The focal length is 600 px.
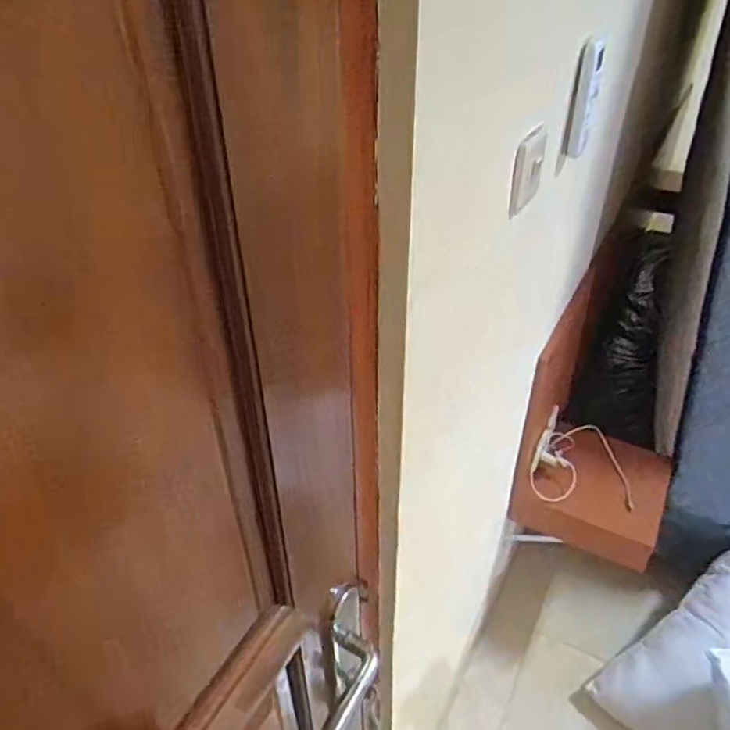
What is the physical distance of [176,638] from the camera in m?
0.386

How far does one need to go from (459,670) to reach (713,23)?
219.6cm

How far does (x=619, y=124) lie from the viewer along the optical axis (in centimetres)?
116.4

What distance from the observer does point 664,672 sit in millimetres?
1446

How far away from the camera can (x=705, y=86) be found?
2.251 m

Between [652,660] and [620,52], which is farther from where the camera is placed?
[652,660]

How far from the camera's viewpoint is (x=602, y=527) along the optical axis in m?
1.328

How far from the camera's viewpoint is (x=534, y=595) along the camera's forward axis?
168.1 centimetres

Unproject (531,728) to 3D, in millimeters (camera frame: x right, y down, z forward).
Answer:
(426, 927, 1544)

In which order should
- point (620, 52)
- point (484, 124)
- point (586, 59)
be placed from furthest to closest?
1. point (620, 52)
2. point (484, 124)
3. point (586, 59)

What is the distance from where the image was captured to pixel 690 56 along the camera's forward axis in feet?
7.333

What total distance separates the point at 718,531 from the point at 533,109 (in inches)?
50.47

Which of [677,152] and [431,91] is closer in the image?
[431,91]

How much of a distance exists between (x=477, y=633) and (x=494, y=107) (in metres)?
1.325

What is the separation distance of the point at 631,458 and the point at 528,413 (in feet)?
1.232

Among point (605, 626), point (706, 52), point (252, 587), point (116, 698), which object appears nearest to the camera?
point (116, 698)

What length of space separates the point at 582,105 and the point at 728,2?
69.30 inches

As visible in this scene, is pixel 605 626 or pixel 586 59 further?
pixel 605 626

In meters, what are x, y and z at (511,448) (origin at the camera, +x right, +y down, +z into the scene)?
(0.330, 0.187, 1.362)

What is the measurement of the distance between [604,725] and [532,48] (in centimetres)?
151.7

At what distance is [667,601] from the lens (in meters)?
1.603

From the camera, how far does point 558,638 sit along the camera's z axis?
1.654 meters

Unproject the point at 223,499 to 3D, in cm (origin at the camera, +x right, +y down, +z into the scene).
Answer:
(-8.9, 8.5, 38.0)
